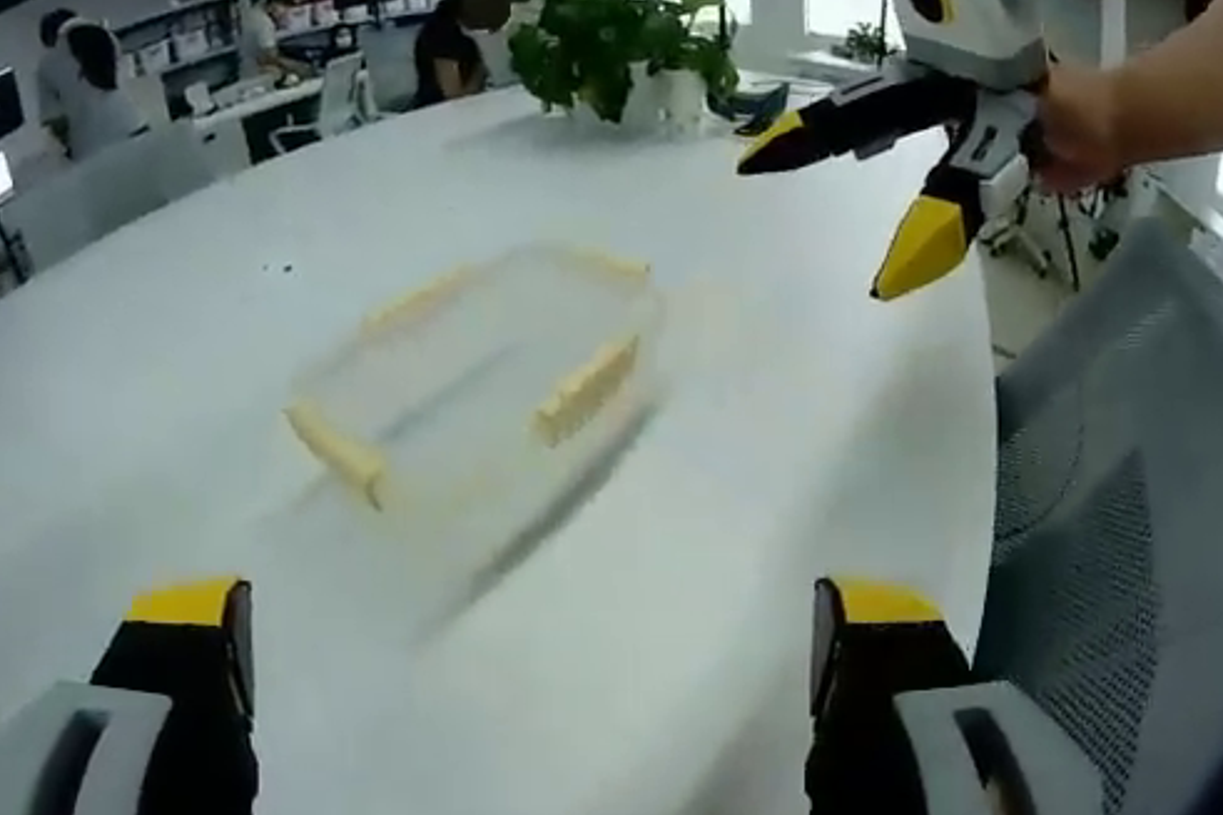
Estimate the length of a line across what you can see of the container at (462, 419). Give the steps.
Real size ≈ 13.6 cm
Edges: (419, 289), (579, 497)
Apparent size = √((579 - 419)² + (497 - 289)²) = 262 px
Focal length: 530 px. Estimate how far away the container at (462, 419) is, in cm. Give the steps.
Depth = focal length · real size / apparent size = 530 · 13.6 / 262 = 27.5 cm
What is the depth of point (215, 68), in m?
3.854
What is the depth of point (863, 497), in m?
0.225
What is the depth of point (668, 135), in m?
0.807
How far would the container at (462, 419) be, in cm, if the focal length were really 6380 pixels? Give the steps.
Depth = focal length · real size / apparent size = 6380 · 13.6 / 262 = 331.2 cm
